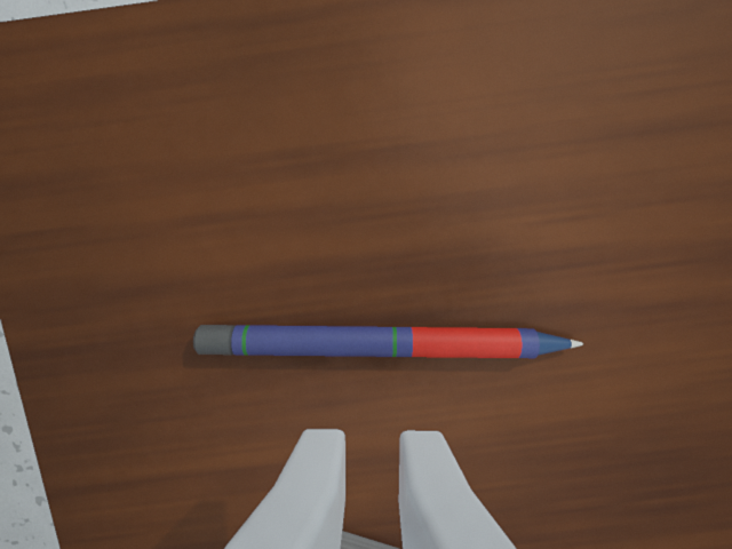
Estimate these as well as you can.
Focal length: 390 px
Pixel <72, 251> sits 126 mm from the camera.
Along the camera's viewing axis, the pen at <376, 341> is 121 mm out.
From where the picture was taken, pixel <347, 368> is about 131 mm away.
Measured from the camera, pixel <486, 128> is 121 mm away.
